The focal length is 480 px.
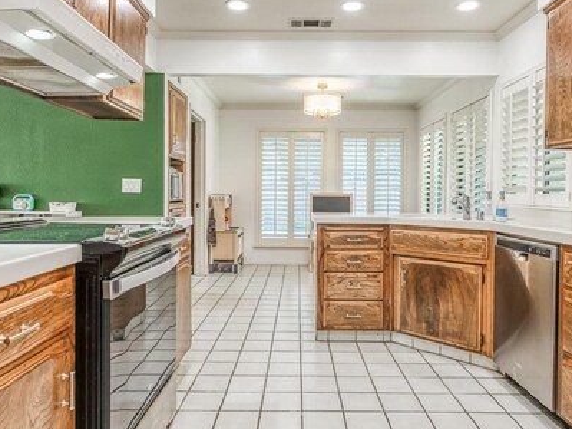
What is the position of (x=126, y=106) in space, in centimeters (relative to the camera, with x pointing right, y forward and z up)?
(-96, 295, 65)

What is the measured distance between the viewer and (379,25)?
4027mm

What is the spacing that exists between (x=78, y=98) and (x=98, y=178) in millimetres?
1757

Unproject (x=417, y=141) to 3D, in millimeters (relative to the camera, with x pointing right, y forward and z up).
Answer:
(2080, 7448, 1147)

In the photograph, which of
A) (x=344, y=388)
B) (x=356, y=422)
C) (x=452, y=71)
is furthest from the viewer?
(x=452, y=71)

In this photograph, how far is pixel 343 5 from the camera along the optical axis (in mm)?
3645

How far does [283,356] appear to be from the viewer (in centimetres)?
324

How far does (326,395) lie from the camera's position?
8.50 feet

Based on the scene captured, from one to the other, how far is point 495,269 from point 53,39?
2580mm

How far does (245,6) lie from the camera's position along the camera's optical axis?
3711 millimetres

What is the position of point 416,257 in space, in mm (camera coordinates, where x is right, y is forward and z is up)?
(932, 3367, -307)

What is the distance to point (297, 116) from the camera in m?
7.50

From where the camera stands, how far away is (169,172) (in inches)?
176

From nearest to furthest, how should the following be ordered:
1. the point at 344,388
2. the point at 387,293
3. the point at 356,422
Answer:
the point at 356,422
the point at 344,388
the point at 387,293

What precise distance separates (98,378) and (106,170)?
3.08m

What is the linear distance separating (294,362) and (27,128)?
9.68 ft

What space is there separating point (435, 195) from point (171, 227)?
493 centimetres

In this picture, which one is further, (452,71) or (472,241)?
(452,71)

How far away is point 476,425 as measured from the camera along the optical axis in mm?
2221

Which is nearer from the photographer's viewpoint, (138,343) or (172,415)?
(138,343)

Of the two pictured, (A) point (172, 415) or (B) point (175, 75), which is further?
(B) point (175, 75)

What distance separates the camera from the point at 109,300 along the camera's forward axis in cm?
149

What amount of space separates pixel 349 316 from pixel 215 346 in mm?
1007
